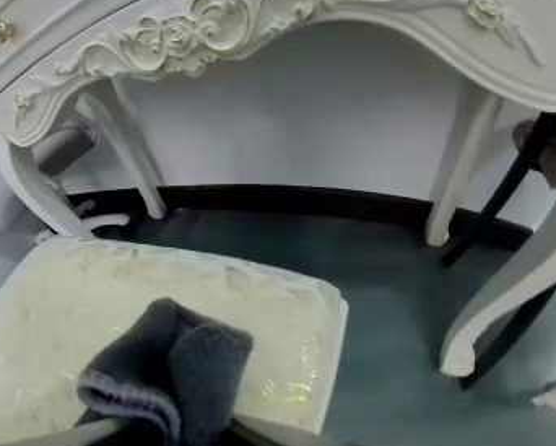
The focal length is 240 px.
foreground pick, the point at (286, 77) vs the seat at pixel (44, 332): seat at pixel (44, 332)
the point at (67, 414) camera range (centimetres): 8
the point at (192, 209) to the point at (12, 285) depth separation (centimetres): 77
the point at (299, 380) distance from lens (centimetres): 12
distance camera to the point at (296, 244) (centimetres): 76
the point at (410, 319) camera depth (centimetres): 58
